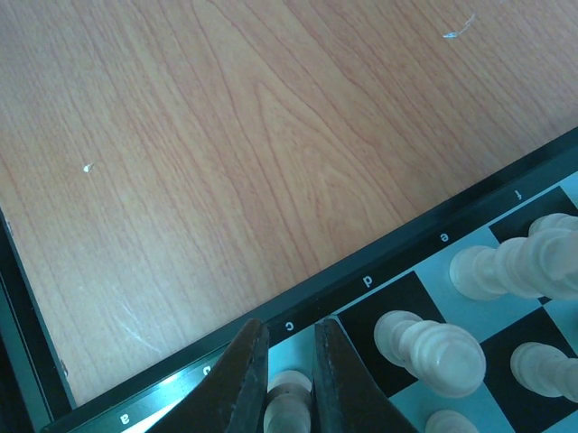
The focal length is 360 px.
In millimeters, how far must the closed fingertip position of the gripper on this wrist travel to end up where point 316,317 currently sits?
29

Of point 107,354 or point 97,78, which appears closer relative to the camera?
point 107,354

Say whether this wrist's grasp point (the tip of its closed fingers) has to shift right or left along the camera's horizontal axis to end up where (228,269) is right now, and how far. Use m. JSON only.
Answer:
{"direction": "left", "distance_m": 0.026}

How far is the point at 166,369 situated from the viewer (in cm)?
12.1

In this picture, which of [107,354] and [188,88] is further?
[188,88]

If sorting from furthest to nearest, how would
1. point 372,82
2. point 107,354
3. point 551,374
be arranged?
1. point 372,82
2. point 107,354
3. point 551,374

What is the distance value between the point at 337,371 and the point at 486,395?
0.08 m

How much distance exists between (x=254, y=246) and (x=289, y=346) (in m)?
0.04

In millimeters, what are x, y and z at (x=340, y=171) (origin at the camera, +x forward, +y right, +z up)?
(151, 22, 19)

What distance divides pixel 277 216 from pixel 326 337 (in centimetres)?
7.7

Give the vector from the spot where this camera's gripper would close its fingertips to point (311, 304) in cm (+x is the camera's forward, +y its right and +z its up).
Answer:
(2.8, 0.7, 0.3)

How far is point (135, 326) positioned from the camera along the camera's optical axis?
14.1 cm

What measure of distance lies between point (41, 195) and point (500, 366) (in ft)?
0.63

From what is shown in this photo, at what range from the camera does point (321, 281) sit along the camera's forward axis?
0.412 ft

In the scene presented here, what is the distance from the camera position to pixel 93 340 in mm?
140

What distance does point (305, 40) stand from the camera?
0.17 metres

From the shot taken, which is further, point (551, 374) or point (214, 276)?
point (214, 276)

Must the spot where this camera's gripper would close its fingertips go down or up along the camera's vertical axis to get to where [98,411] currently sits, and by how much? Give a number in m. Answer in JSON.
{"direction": "down", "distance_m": 0.033}

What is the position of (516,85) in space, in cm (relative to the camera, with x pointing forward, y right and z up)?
(15.7, 10.2, 5.9)

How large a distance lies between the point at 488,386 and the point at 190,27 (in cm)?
19.3

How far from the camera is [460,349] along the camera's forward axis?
2.93 inches

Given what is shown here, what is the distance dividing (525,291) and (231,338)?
0.295ft

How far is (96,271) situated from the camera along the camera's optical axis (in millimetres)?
146

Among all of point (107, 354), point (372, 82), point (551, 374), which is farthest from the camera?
point (372, 82)

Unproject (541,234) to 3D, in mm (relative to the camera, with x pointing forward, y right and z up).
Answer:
(82, 59, -4)

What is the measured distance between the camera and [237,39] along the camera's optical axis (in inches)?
6.56

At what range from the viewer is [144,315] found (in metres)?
0.14
